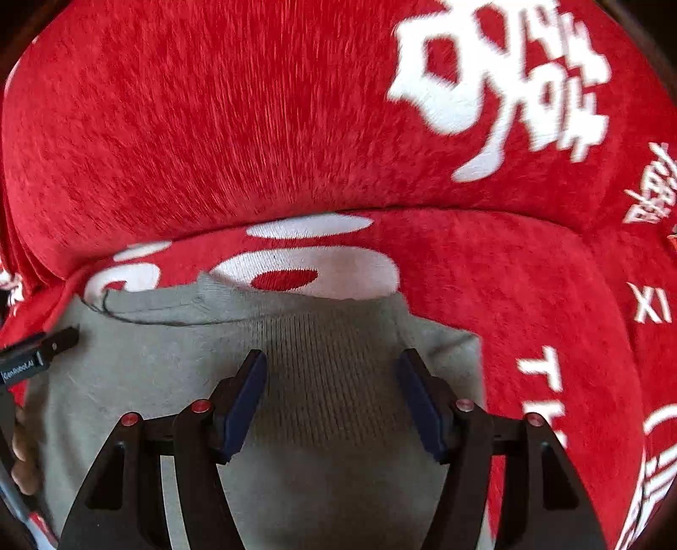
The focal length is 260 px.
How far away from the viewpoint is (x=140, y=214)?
0.169m

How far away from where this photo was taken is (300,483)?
0.316ft

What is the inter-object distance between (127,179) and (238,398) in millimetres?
176

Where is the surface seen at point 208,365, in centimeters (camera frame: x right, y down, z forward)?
(-7.4, 4.6, 13.8)

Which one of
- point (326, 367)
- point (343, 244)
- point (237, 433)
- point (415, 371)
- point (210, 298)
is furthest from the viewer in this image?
point (343, 244)

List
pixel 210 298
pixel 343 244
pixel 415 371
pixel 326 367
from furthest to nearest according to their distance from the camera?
pixel 343 244
pixel 210 298
pixel 326 367
pixel 415 371

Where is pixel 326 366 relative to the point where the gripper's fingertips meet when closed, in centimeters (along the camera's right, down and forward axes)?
(-0.4, 0.4, 0.1)

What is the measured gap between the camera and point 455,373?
12.1 centimetres

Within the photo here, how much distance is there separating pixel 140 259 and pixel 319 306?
20.9 centimetres

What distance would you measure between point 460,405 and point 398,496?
5.9 centimetres

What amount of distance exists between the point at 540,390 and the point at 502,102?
17.8cm

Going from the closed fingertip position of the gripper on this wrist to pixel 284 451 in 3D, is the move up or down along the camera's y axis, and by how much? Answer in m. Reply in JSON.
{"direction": "down", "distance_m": 0.042}

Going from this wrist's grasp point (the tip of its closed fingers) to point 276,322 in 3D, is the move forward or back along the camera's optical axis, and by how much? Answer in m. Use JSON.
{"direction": "forward", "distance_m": 0.020}

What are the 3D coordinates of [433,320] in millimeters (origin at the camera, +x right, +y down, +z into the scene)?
(58, 19, 142)

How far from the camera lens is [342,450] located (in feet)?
0.342

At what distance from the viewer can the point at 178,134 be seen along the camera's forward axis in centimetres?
11.6

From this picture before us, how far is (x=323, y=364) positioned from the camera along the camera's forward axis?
0.429 feet

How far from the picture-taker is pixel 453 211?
20.4cm

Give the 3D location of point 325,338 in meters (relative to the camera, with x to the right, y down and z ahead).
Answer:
(-0.004, 0.027, 0.140)

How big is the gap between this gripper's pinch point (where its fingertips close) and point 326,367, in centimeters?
0.6

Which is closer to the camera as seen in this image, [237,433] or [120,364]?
[237,433]

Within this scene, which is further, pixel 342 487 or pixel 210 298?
pixel 210 298

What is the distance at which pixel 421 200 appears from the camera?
0.623 feet

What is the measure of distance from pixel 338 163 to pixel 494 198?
133mm

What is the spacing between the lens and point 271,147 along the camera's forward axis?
13.5 centimetres

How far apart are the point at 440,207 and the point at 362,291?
0.107 meters

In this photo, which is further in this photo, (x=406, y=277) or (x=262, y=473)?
(x=406, y=277)
